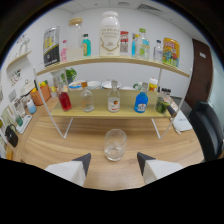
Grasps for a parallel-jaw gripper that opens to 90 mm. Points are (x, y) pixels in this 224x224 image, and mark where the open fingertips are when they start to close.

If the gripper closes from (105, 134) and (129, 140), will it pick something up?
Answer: Yes

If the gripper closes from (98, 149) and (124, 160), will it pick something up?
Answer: No

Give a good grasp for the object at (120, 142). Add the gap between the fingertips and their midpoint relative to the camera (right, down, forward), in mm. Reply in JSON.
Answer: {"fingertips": [[101, 140], [129, 143]], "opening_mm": 86, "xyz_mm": [10, 91, 256]}

